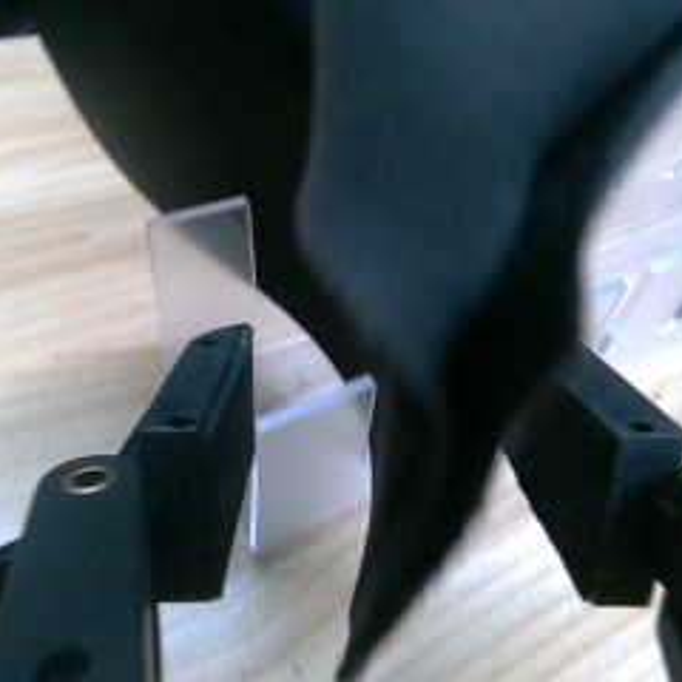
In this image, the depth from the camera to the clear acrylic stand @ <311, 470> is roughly 6 in.
